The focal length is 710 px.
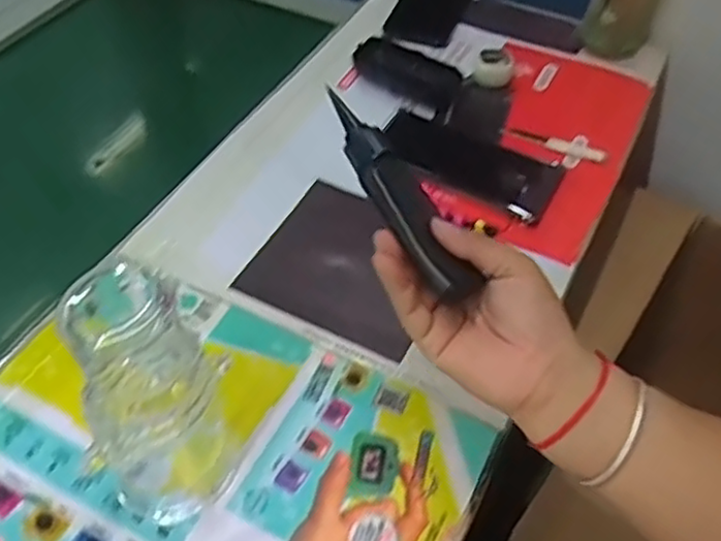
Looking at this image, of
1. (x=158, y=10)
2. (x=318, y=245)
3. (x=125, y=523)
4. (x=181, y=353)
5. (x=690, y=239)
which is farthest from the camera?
(x=158, y=10)

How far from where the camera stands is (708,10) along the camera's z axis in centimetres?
64.1

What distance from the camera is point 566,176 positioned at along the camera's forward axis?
64.0cm

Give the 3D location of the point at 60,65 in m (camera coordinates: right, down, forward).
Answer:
(-0.382, -0.261, 0.898)

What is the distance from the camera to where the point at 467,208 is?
1.971 feet

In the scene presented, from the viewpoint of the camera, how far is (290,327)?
1.711ft

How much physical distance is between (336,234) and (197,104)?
45.0 centimetres

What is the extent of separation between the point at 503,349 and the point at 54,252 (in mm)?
780

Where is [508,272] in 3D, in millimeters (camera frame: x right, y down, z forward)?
(82, 1, 389)

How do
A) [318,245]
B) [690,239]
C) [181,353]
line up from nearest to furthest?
[181,353], [318,245], [690,239]

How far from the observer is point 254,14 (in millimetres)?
912

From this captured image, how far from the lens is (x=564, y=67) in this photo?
0.718m

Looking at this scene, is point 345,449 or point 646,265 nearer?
point 345,449

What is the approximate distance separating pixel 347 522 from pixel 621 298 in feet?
1.814

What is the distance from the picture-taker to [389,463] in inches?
18.11

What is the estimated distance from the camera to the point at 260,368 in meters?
0.504

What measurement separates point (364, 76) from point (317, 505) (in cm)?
43.9

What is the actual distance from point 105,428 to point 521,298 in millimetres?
227

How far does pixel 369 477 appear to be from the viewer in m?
0.455

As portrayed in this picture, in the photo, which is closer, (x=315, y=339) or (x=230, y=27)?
(x=315, y=339)

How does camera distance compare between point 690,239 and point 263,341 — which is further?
point 690,239

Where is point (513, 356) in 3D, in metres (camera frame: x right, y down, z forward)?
(0.082, 0.046, 0.376)

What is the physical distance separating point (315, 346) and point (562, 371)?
0.202m
